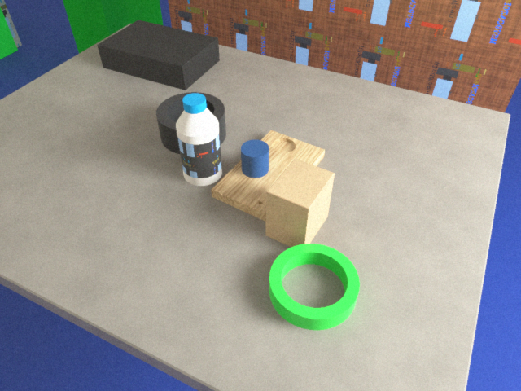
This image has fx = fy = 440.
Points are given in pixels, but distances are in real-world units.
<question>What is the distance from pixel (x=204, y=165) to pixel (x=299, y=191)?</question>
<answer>Roughly 164 millimetres.</answer>
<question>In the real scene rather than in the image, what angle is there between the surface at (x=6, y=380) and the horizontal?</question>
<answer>Roughly 0 deg.</answer>
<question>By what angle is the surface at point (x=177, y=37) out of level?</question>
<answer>Roughly 0 deg.</answer>
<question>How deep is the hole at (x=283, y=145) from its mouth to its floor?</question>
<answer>Roughly 6 millimetres.</answer>
